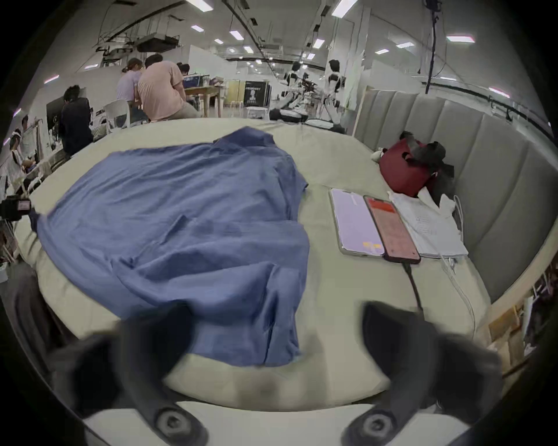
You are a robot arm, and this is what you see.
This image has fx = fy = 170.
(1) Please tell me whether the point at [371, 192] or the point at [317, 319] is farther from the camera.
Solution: point at [371, 192]
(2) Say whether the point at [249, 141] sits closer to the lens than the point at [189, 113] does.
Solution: yes
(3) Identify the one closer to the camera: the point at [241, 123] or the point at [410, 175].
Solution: point at [410, 175]
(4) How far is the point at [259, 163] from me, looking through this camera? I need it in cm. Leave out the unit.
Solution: 33.2
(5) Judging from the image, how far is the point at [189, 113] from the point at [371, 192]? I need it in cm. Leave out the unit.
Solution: 178.1
